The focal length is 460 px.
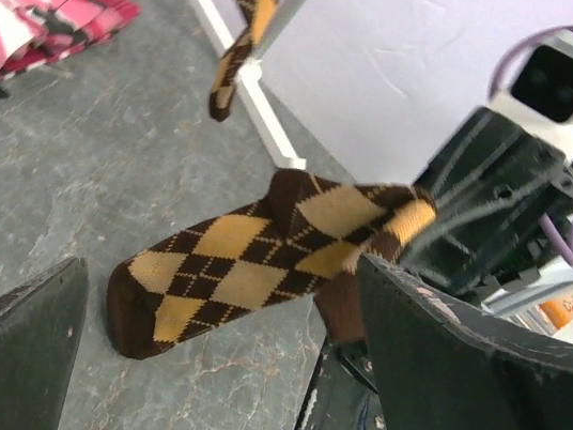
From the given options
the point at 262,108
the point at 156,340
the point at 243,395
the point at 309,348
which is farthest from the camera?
the point at 262,108

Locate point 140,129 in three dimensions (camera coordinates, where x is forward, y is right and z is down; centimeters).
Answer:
(46.3, -15.2, -8.8)

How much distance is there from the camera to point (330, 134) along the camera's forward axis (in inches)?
31.49

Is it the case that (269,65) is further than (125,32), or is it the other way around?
(269,65)

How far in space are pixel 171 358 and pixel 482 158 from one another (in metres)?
0.25

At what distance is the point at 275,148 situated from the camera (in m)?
0.62

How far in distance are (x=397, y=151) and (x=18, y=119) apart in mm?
587

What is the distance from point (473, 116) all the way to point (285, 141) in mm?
347

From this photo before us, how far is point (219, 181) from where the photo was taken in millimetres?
512

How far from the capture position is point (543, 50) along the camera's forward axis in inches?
11.32

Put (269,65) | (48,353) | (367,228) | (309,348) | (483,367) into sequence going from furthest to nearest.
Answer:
1. (269,65)
2. (309,348)
3. (367,228)
4. (48,353)
5. (483,367)

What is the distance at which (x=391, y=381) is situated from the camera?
0.399 ft

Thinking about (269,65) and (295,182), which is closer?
(295,182)

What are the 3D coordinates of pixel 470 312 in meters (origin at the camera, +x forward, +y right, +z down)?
(0.102, 0.038, 0.020)

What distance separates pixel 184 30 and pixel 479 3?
41.1cm

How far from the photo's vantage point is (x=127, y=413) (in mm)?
295

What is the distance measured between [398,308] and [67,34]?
0.43m

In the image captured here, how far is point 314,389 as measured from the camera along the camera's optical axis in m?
0.43

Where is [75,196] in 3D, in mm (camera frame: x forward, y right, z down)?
(358, -172, -15)

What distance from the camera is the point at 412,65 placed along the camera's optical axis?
0.72m

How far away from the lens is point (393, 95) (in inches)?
29.43

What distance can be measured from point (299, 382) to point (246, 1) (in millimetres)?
323

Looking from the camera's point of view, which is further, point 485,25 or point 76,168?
point 485,25
